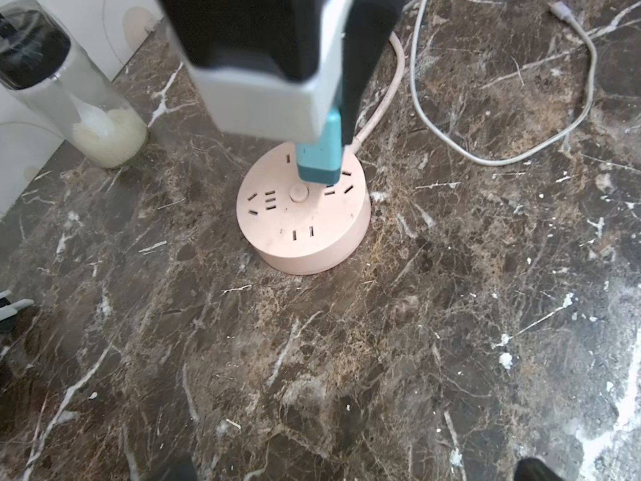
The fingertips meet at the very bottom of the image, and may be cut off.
In tool coordinates, the vertical delta from the gripper's pointing axis to the small jar is 11.3cm up.
For the fingers to line up with the small jar, the hand should shift 23.7cm to the left.
Only counting the approach direction, the round pink socket hub is forward of the fingertip plane by 16.9cm.
